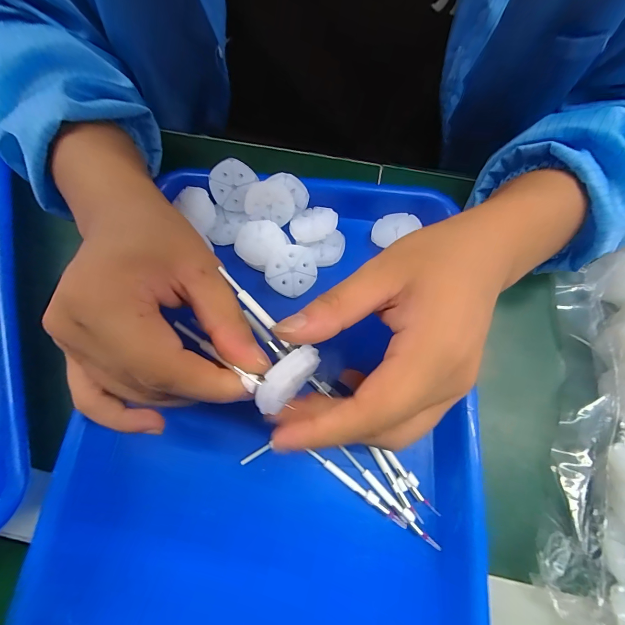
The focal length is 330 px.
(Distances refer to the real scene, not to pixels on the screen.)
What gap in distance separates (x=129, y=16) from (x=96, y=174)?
0.119m

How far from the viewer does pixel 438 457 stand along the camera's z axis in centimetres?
21.6

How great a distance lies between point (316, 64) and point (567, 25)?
0.188 m

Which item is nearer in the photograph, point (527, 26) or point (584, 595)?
point (584, 595)

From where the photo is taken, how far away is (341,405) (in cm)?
14.8

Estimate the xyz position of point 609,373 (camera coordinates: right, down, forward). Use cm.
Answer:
(20.4, 4.2, 22.7)

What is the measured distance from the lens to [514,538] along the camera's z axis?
0.720ft

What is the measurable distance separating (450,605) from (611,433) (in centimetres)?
14.5

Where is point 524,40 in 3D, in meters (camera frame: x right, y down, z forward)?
(0.139, -0.178, 0.217)

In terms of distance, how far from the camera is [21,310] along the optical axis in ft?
0.761

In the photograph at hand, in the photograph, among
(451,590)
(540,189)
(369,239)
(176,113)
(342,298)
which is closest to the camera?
(342,298)

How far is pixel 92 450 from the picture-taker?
204 millimetres

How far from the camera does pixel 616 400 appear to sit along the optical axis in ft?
0.708

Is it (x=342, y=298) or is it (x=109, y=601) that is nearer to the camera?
(x=342, y=298)

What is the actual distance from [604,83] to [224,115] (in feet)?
0.973

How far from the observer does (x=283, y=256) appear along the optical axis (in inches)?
9.70

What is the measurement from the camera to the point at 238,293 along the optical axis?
17.0 centimetres

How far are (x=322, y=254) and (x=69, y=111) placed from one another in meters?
0.186

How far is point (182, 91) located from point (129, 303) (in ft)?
0.802

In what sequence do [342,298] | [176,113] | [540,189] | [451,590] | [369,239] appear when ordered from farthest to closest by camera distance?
[176,113] > [369,239] > [540,189] > [451,590] > [342,298]

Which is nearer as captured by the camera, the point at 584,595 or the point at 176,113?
the point at 584,595

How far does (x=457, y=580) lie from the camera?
18.4 cm

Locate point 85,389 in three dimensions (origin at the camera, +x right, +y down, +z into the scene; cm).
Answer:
(-11.9, 4.0, 17.3)
